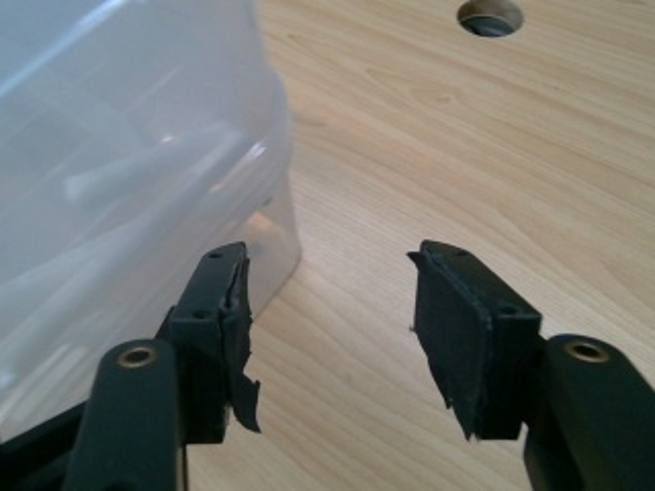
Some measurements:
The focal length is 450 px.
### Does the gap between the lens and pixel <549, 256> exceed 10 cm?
yes

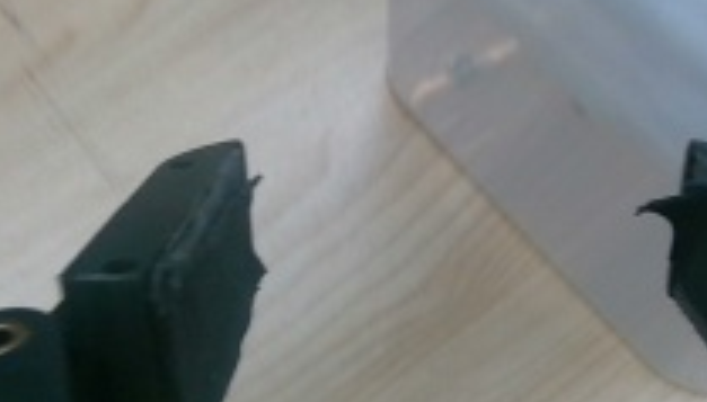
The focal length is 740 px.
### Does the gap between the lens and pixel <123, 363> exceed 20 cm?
no

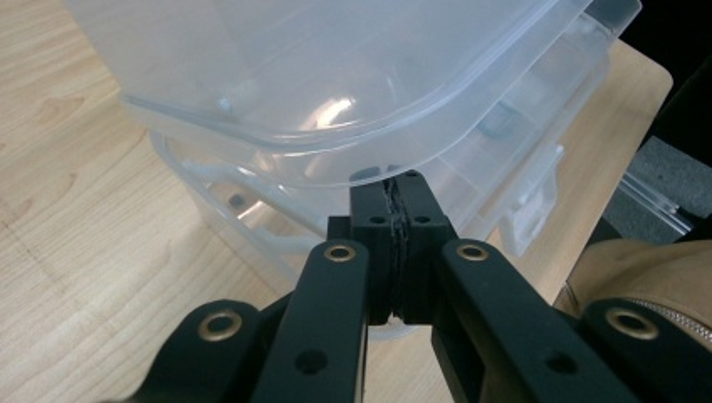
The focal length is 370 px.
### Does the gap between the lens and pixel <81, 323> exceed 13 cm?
yes

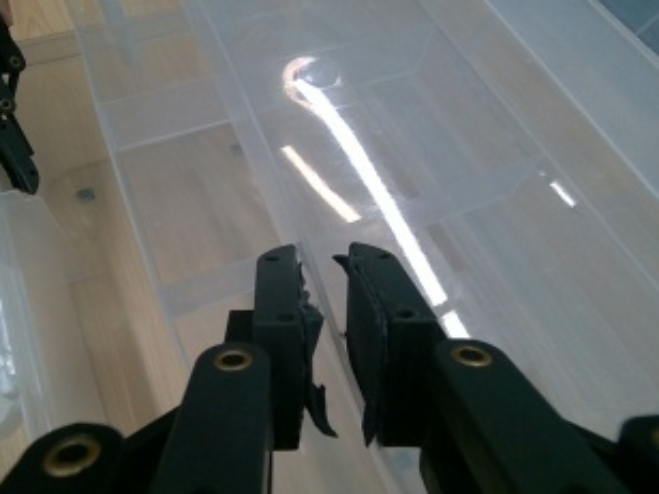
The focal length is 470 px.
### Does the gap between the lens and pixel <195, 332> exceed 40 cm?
no

